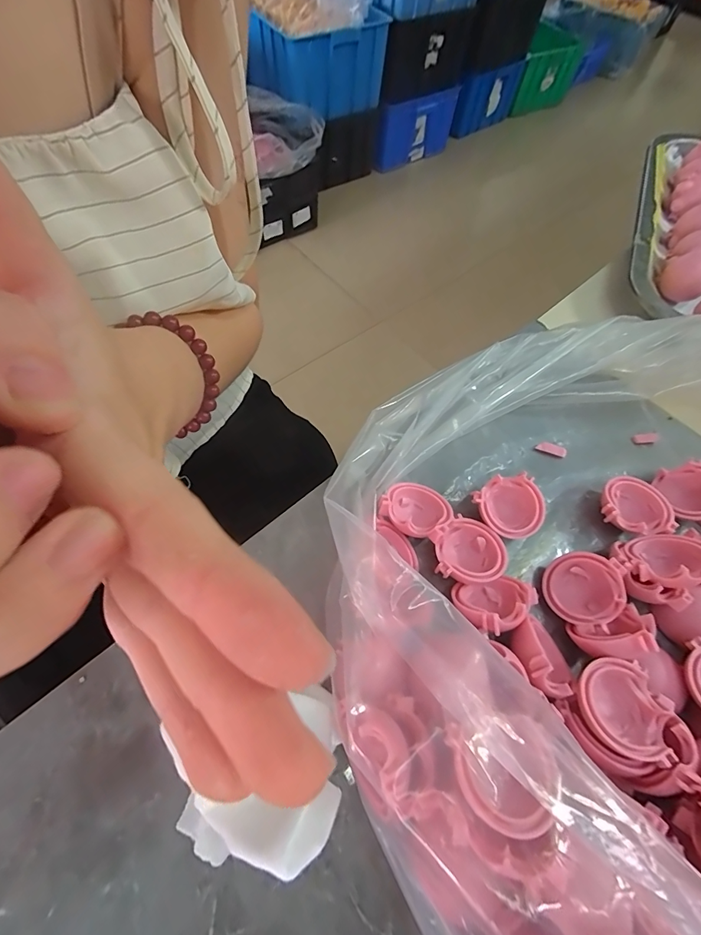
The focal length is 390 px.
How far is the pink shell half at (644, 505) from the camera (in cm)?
18.5
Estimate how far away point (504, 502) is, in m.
0.17
